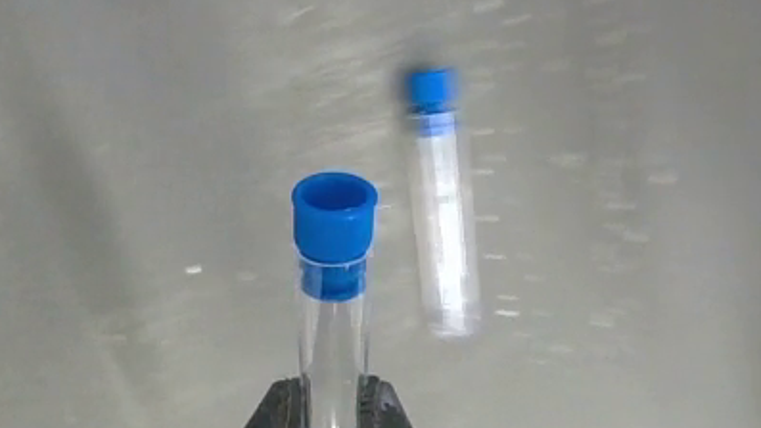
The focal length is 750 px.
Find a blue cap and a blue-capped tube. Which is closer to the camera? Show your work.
Blue cap: pixel (428, 87), depth ≈ 22.3 cm
Blue-capped tube: pixel (334, 202), depth ≈ 11.4 cm
Compare the depths: 11.4 < 22.3
Closer: blue-capped tube
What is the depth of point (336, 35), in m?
0.218
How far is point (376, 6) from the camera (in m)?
0.219
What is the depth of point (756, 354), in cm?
30.8
